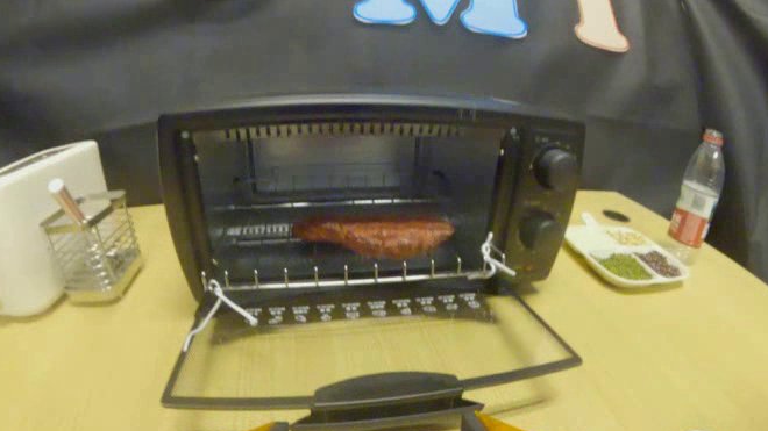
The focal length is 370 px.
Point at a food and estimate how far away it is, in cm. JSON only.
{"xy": [375, 234], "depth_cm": 31.1}
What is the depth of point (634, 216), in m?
0.589
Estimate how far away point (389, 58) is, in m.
0.564
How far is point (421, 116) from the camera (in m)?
0.252
